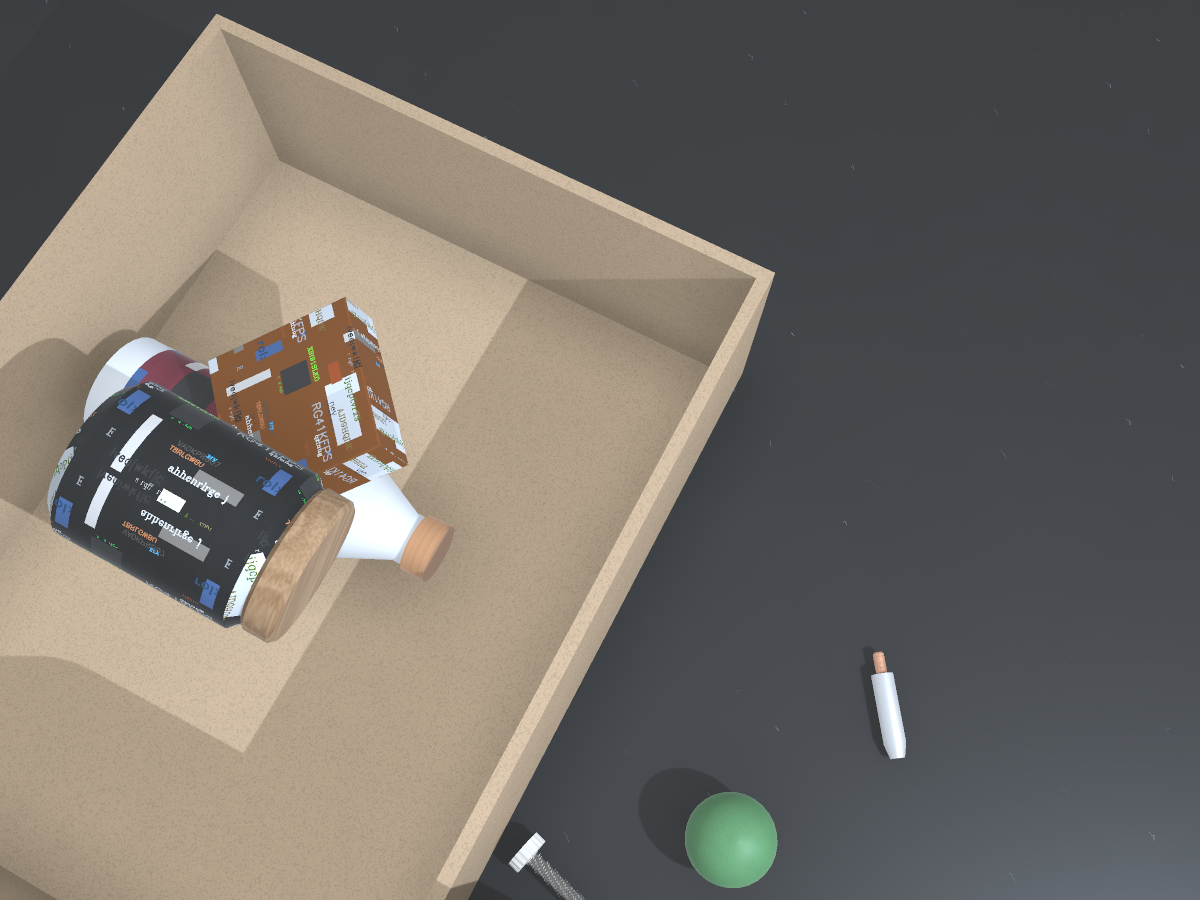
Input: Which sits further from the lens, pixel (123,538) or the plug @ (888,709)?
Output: the plug @ (888,709)
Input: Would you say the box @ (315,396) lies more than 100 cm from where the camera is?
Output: no
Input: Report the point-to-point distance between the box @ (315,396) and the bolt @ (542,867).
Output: 24.3 cm
